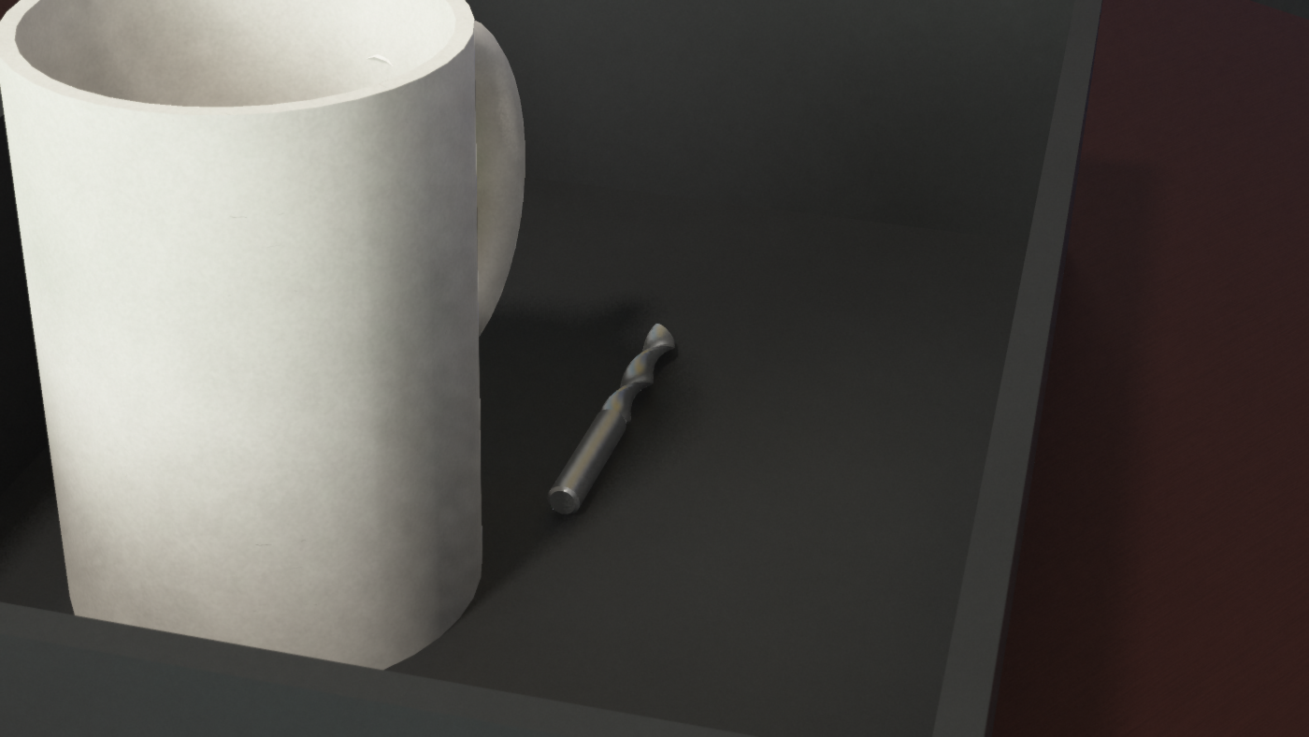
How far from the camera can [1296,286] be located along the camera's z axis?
0.507 m

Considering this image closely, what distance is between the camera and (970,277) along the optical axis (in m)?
0.499

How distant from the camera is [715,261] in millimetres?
503

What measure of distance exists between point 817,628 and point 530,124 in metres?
0.200

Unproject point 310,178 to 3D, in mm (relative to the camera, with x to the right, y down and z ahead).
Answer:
(-51, -28, 312)

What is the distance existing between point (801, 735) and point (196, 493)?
0.354ft

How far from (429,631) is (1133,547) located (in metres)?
0.139

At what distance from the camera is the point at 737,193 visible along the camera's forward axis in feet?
1.737

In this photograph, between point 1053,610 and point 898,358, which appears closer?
point 1053,610

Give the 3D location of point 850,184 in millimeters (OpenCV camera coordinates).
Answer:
(49, -46, 521)

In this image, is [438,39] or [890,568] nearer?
[438,39]

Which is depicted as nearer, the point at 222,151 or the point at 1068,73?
the point at 222,151

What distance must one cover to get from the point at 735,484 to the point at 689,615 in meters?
0.045

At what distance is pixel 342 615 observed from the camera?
353 millimetres

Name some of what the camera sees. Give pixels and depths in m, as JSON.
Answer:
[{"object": "mug", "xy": [265, 307], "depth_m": 0.320}]

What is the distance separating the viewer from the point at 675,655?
36.9 centimetres

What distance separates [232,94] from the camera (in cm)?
37.8

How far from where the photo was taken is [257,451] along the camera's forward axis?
1.091 feet
